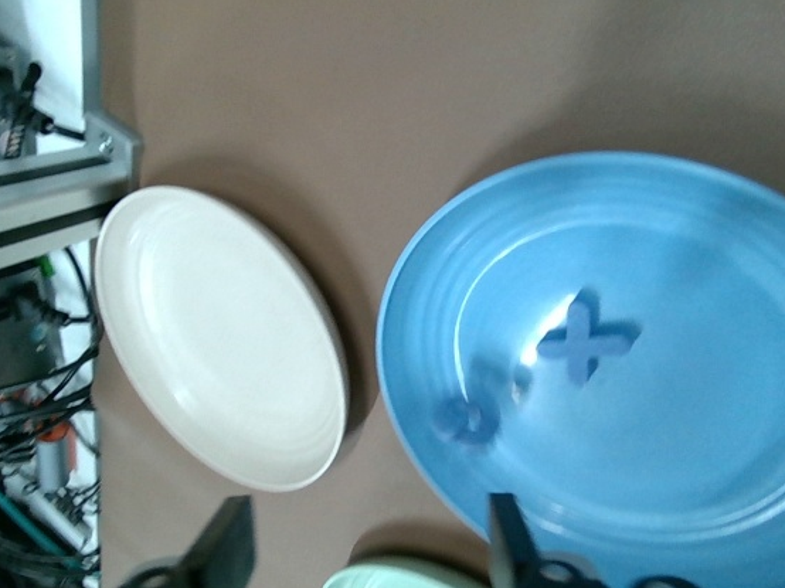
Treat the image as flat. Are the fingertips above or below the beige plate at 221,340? Below
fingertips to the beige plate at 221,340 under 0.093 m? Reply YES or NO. NO
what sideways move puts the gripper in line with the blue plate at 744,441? 139 mm to the right
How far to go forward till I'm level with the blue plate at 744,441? About 43 mm
